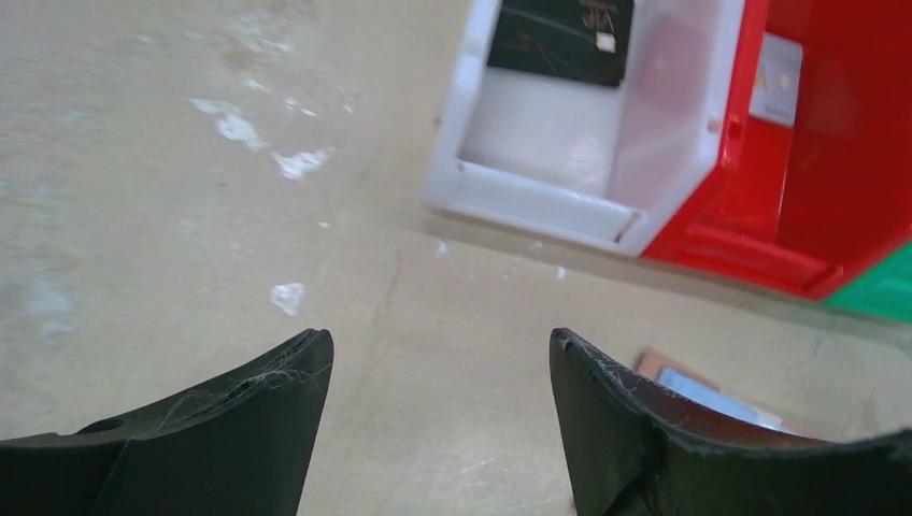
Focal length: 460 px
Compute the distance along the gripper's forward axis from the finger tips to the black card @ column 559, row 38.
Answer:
about 198 mm
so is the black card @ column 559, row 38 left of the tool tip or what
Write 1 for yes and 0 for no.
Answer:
0
